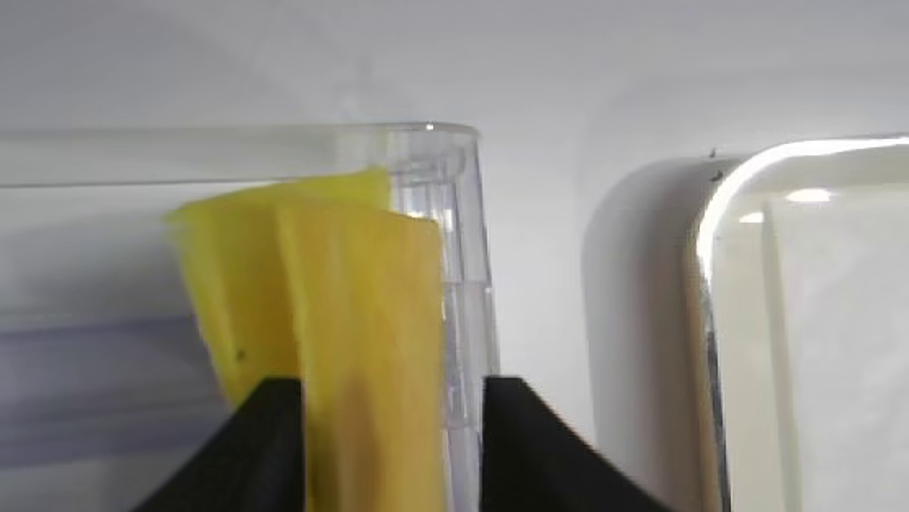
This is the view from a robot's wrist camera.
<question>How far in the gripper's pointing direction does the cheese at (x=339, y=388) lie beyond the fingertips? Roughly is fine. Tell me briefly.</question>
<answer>10 millimetres or so.</answer>
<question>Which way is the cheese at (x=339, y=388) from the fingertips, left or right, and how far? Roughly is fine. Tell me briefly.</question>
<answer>Best guess: 9 millimetres left.</answer>
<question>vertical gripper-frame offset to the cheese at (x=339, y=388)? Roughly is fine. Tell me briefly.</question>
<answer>Nudge it 2 millimetres up.</answer>
